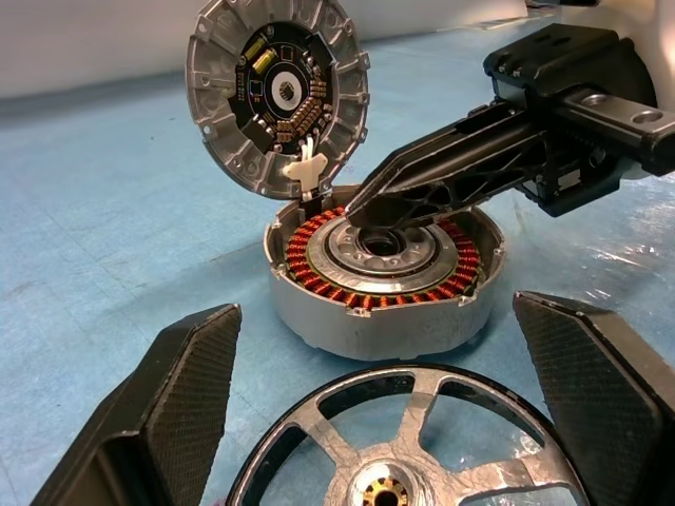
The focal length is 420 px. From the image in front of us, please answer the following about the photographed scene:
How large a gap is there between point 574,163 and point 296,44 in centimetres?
11.8

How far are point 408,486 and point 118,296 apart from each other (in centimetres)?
15.3

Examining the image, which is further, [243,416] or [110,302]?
[110,302]

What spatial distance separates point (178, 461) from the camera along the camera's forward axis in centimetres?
6.8

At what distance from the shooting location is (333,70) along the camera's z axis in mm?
186

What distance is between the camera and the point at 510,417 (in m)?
0.110

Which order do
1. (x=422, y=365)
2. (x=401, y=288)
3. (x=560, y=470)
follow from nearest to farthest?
(x=560, y=470) → (x=422, y=365) → (x=401, y=288)

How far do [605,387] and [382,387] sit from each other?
71mm

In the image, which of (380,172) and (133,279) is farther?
(133,279)

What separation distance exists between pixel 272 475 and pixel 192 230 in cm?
15.3

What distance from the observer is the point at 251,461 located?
11.3cm

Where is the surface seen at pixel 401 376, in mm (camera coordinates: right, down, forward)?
(20, 37, 128)

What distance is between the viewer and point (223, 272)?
20.4cm

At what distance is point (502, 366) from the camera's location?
159 mm

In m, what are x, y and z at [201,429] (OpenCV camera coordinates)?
(-0.025, 0.032, 0.077)

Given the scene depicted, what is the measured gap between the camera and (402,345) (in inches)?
5.35

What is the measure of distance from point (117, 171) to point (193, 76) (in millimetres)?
185

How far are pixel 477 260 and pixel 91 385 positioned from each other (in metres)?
0.152

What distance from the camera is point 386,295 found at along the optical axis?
5.68 inches

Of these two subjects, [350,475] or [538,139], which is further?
[538,139]

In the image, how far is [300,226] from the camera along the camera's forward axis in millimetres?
190

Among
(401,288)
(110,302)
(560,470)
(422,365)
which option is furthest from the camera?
(110,302)

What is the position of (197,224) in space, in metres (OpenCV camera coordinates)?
(-0.079, -0.019, 0.237)
